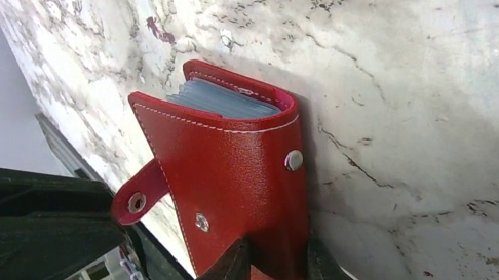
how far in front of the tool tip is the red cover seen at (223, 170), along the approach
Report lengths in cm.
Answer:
1
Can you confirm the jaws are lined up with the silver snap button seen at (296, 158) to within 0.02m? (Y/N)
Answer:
N.
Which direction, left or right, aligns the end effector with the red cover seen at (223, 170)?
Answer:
left
